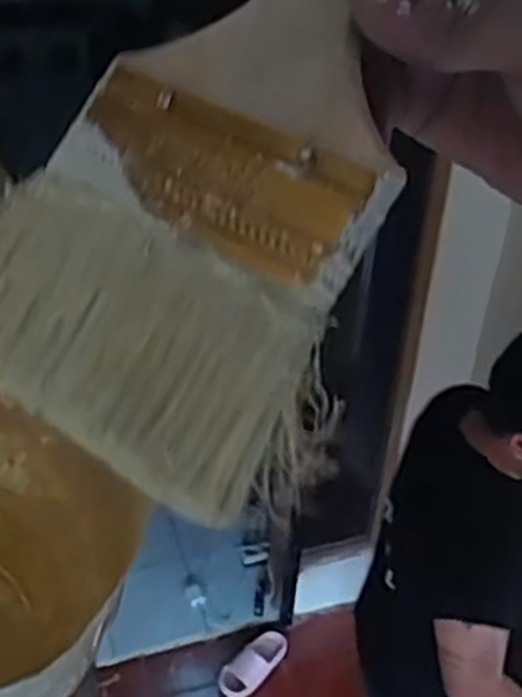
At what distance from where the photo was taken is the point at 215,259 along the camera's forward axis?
6.43 inches

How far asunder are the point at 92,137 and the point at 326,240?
0.055m

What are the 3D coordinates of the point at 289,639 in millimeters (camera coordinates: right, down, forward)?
(84, 874, 2808)

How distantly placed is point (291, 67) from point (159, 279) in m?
0.050

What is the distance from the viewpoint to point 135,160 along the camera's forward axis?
0.568ft

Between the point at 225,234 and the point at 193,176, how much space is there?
0.014 meters

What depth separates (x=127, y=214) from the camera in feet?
0.559

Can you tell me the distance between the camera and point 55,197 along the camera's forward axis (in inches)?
6.95

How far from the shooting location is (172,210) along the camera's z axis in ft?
0.554

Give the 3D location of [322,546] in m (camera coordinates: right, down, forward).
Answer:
(0.189, 0.609, 2.858)

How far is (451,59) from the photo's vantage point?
0.177m

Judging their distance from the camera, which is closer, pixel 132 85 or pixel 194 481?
pixel 194 481

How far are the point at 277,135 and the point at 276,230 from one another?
0.020 metres

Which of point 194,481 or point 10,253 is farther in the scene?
point 10,253

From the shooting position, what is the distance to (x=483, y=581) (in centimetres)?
174.1

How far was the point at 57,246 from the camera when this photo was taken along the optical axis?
172 millimetres

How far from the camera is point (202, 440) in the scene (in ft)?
0.514

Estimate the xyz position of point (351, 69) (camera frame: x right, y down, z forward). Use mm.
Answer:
(18, -55, 168)

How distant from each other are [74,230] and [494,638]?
1502 millimetres

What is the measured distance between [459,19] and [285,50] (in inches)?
1.37
